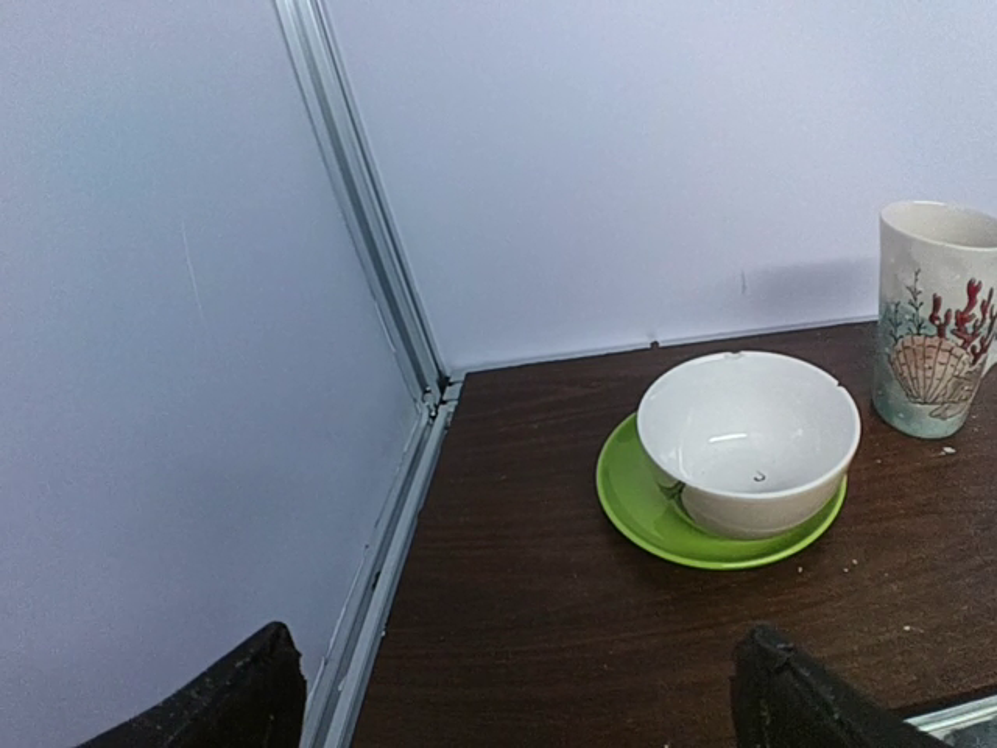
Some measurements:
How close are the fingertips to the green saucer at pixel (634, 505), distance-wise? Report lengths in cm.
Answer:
approx 21.0 cm
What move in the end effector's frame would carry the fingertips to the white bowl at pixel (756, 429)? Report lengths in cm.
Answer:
In the end effector's own frame, reaching the white bowl at pixel (756, 429) takes a move of 14.3 cm to the right, 5.4 cm down and 19.3 cm forward.
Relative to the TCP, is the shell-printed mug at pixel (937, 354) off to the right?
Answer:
Yep
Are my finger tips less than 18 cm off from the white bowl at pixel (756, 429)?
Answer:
Nope
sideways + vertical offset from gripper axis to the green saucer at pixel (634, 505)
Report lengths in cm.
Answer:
To center the green saucer at pixel (634, 505) on the tool axis, the gripper moves 6.8 cm to the right and 9.4 cm down.
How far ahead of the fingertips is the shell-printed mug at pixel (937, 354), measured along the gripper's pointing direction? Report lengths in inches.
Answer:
The shell-printed mug at pixel (937, 354) is 6.6 in ahead.
